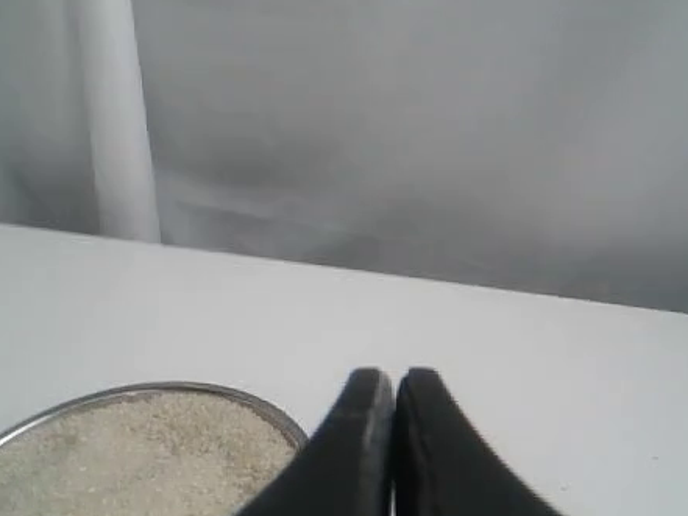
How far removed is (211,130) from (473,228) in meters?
0.311

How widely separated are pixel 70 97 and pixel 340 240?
1.096 ft

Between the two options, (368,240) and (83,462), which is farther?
(368,240)

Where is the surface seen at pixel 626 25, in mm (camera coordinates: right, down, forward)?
(250, -205, 670)

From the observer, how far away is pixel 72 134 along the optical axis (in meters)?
0.889

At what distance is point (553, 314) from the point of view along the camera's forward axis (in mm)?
676

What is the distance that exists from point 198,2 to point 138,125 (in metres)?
0.151

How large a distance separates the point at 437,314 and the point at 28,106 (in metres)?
0.534

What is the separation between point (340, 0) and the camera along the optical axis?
744 mm

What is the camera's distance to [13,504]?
0.458 metres

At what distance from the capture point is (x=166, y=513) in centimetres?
45.4

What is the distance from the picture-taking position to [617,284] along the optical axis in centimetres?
79.9

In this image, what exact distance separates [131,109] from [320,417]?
439 mm

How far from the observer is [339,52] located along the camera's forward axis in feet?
2.532

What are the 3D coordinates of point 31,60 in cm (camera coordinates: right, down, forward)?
(-33.6, -21.4, 85.5)

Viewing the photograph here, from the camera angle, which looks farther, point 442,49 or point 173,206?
point 173,206

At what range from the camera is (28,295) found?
737mm

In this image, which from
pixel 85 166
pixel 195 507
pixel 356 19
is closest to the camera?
pixel 195 507

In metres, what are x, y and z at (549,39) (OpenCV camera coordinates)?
(0.189, -0.200, 0.697)

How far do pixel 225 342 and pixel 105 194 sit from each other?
0.317 m

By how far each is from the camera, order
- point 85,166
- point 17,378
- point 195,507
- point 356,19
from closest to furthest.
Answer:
point 195,507 → point 17,378 → point 356,19 → point 85,166

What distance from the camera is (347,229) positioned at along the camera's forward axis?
0.881 metres

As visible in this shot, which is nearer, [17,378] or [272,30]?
[17,378]
